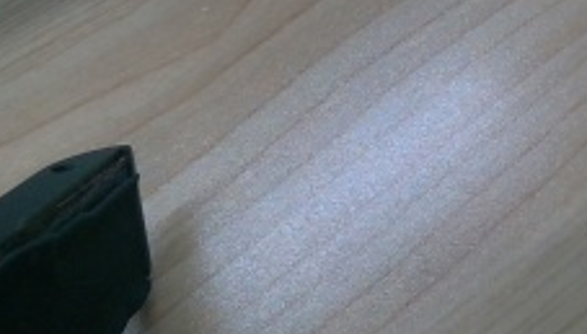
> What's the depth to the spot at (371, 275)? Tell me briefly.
Around 10.0 centimetres.
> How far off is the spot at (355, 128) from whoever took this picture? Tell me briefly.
It's 11.1 centimetres away.
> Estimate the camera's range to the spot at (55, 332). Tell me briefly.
7.1 centimetres or so.
